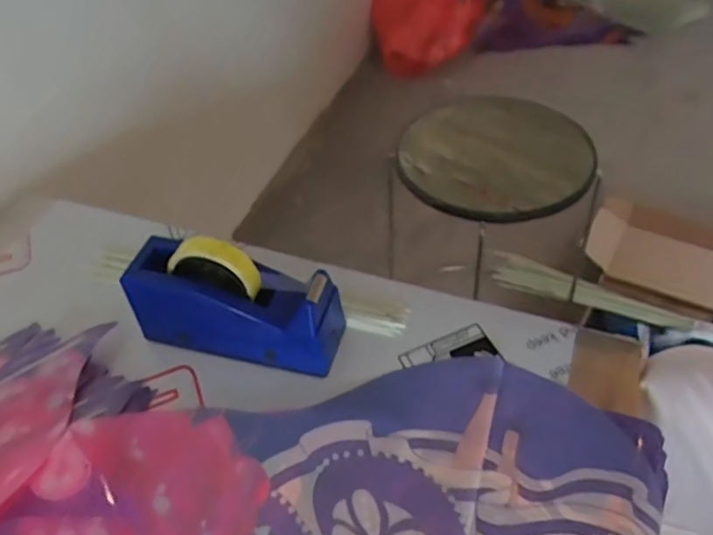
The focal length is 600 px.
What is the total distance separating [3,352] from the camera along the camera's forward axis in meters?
0.632

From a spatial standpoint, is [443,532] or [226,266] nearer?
[443,532]

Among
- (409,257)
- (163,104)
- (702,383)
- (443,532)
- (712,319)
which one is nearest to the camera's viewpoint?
(443,532)

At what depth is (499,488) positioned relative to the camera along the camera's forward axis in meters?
0.507

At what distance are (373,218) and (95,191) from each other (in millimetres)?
1018

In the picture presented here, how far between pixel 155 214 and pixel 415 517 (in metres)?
1.927

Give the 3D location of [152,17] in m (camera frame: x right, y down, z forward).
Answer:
(-0.592, -0.727, 1.752)

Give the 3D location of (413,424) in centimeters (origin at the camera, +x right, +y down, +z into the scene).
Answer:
(5.2, 14.3, 55.1)

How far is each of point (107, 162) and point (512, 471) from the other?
6.156ft

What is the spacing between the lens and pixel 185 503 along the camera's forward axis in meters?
0.514

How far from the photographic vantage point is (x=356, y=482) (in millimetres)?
521

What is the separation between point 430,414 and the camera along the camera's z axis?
554 mm

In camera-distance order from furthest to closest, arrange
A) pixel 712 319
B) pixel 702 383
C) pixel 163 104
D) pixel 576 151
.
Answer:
1. pixel 163 104
2. pixel 712 319
3. pixel 576 151
4. pixel 702 383

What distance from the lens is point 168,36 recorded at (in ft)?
5.890

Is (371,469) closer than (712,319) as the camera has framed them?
Yes

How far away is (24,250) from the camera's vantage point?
2.508 ft

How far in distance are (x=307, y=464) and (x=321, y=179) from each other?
122.5 centimetres

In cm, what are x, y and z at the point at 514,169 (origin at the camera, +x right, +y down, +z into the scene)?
(24.0, -14.9, 91.6)

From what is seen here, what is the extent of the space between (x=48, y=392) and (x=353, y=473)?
0.973 feet

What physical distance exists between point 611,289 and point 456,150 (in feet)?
1.552

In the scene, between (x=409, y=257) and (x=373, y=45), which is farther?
(x=373, y=45)

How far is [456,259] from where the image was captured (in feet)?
4.536

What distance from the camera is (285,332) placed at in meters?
0.560
